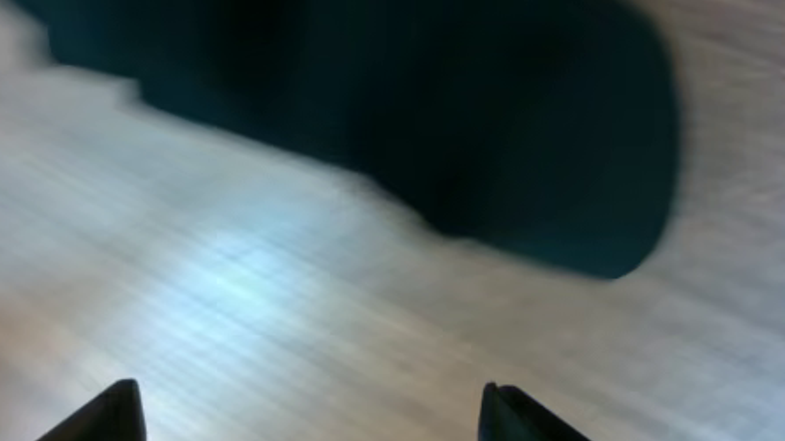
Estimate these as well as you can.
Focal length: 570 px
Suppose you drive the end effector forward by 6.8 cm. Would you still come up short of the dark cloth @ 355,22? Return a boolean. True
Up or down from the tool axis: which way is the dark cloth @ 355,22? Up
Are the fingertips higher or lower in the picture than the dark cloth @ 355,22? Lower
